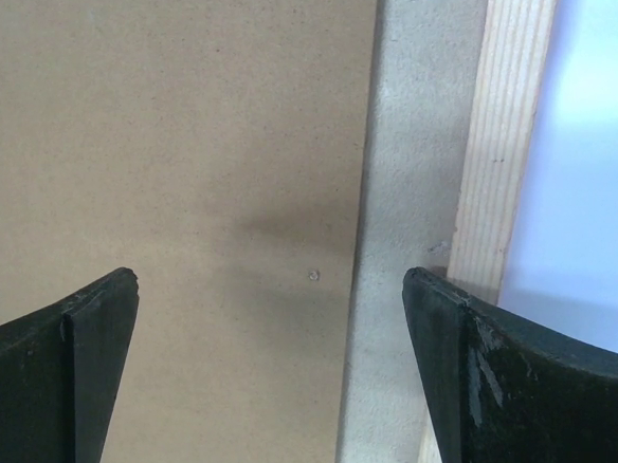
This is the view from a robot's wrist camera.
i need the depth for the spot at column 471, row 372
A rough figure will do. Approximately 10 centimetres.
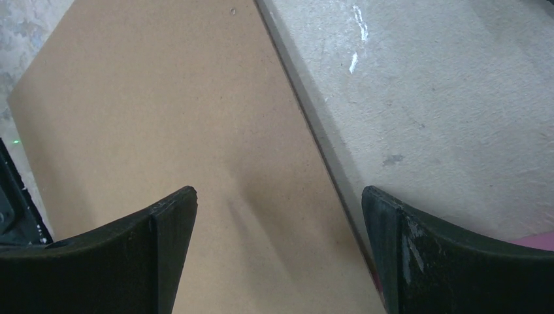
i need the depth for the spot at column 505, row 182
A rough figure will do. Approximately 12 centimetres.
